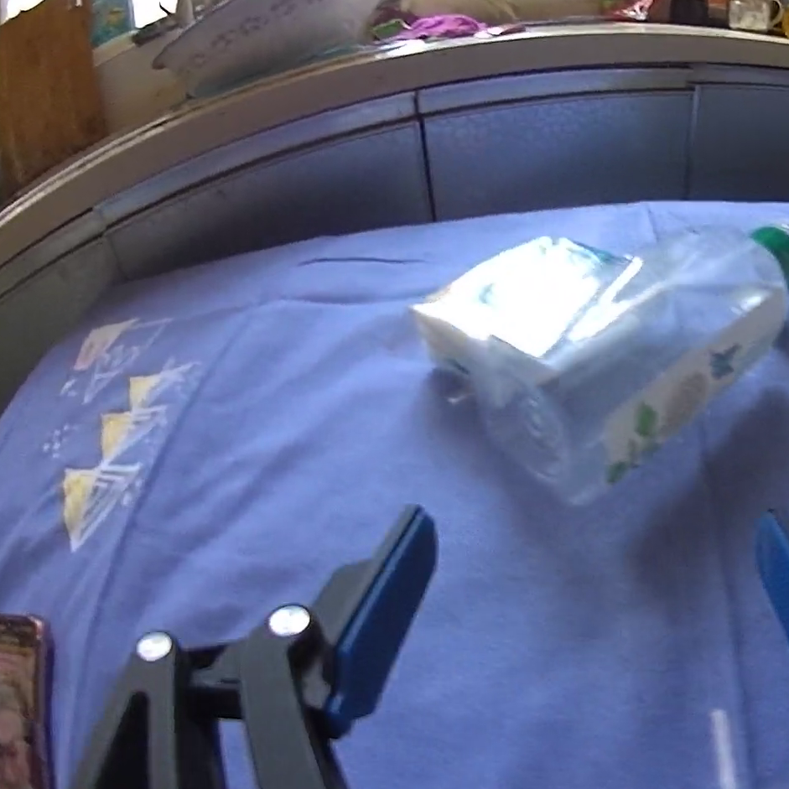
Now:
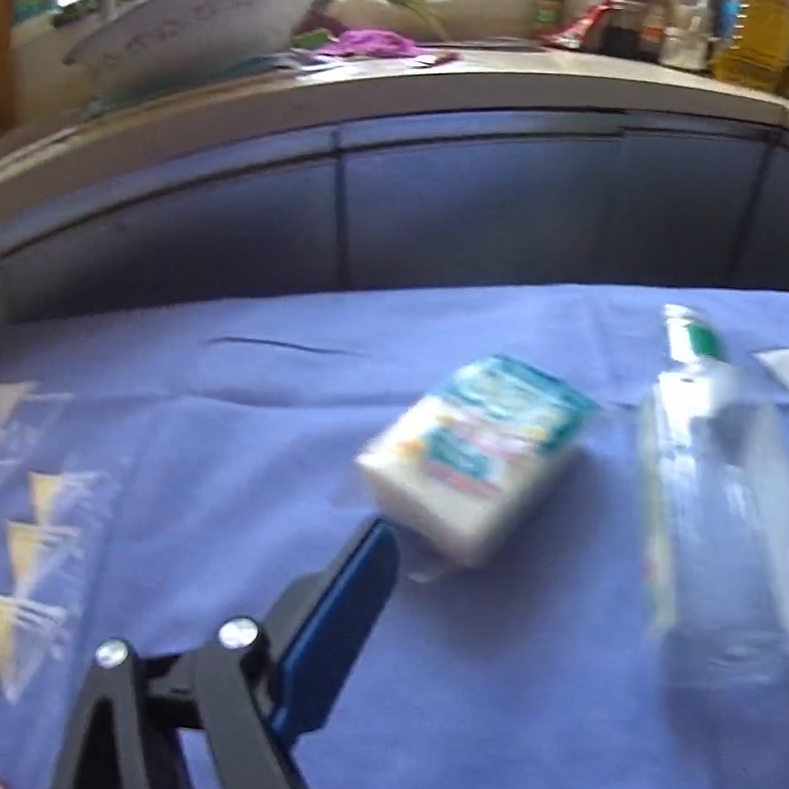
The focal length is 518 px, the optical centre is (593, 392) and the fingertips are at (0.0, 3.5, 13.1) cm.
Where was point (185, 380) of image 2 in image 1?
[277, 290]
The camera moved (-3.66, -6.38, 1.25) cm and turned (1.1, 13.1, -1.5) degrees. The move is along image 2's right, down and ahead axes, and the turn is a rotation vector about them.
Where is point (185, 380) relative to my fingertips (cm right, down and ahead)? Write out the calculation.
Same point in image 1: (277, 290)
Lens distortion: too large to triangulate
Depth by eye ~ 23.8 cm
Right of the camera ~ -24.3 cm
Down from the camera ~ -0.7 cm
From the fingertips = (right, down, depth) - fingertips = (-24.3, -0.7, 23.8) - (0.0, 3.5, 13.1) = (-24.3, -4.2, 10.7) cm
Between the fingers? no
